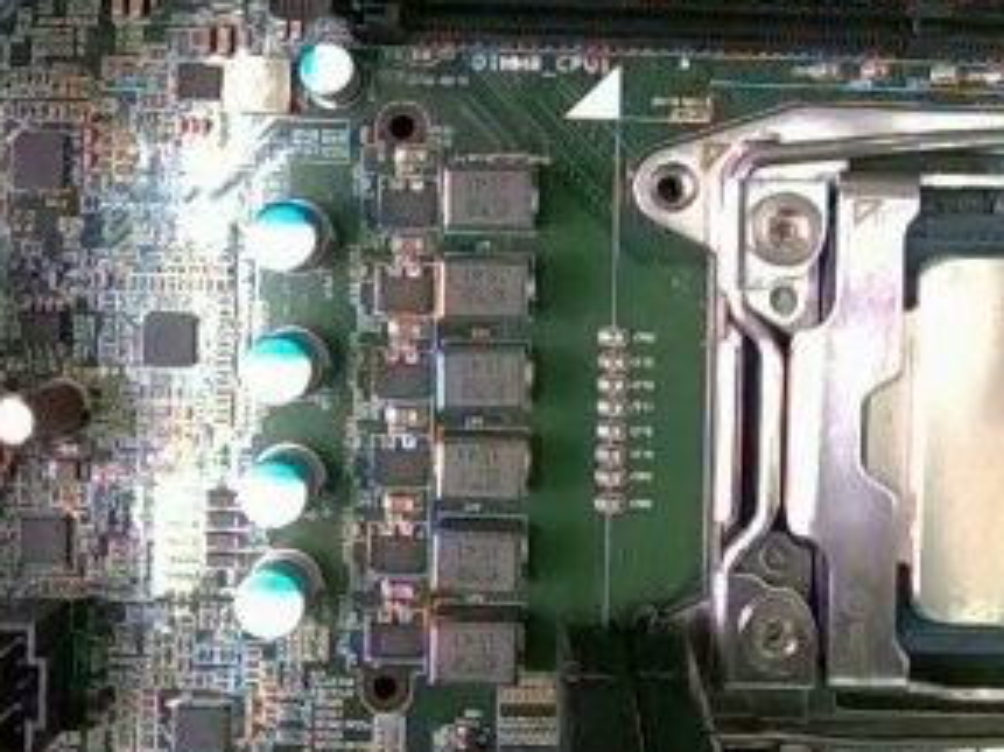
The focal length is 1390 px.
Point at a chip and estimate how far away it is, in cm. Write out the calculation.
Position in the image: (481, 194)
Opposite edges: (442, 195), (536, 195)
Size in the image = 536 - 442 = 94 px
Physical size: about 1.1 cm
Distance from the camera = focal length * physical size / size in the image = 1390 * 1.1 / 94 = 16.3 cm
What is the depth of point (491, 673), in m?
0.159
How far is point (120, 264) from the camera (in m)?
0.165
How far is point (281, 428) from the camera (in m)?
0.163
